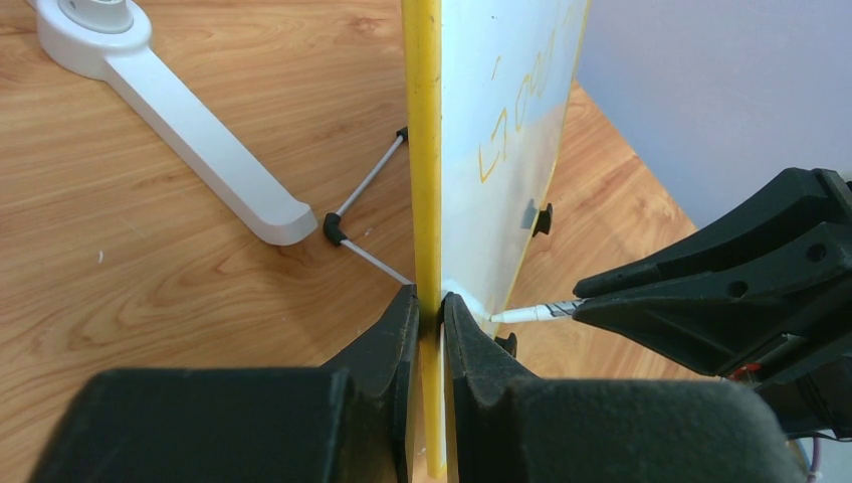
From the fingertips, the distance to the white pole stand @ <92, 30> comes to 274 millimetres.
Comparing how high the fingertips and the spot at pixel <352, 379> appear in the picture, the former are higher.
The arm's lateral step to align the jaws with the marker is 73 millimetres right.
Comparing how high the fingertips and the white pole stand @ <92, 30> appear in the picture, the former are lower.
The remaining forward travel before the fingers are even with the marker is 52 millimetres.
